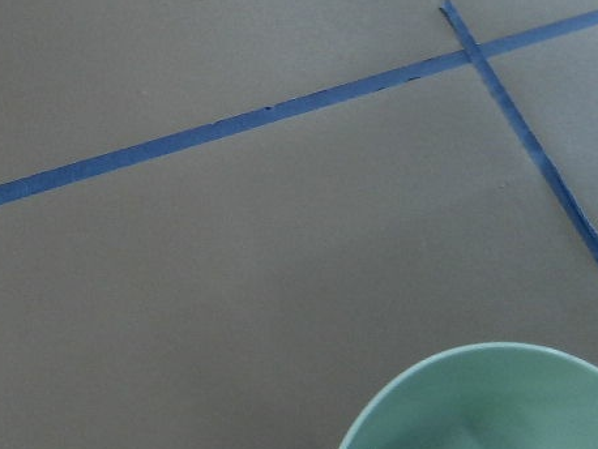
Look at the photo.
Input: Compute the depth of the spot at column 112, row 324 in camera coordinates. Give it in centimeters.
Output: Roughly 26.2 cm from the viewpoint.
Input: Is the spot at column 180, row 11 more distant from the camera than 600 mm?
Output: No.
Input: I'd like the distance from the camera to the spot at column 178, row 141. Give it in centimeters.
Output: Roughly 30.4 cm from the viewpoint.
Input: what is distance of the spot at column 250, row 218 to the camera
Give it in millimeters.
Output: I'd estimate 296 mm.
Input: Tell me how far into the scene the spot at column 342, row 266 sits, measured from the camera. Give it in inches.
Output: Looks like 11.7 in.
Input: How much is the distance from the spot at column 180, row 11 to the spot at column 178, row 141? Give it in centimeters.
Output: 8.1 cm or so.
